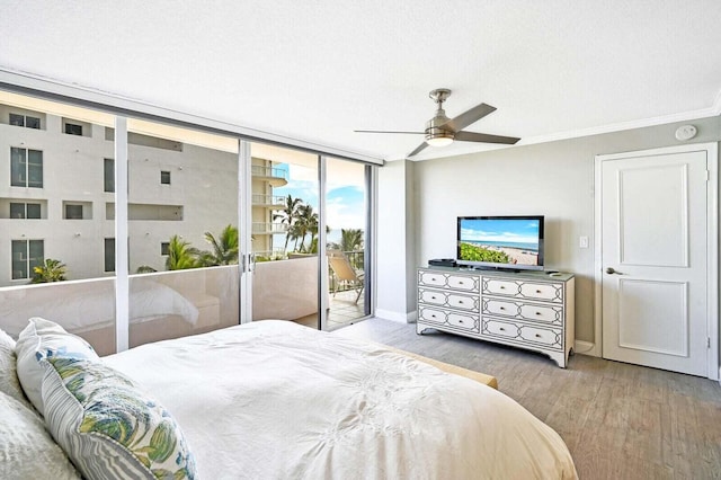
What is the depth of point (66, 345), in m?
1.11
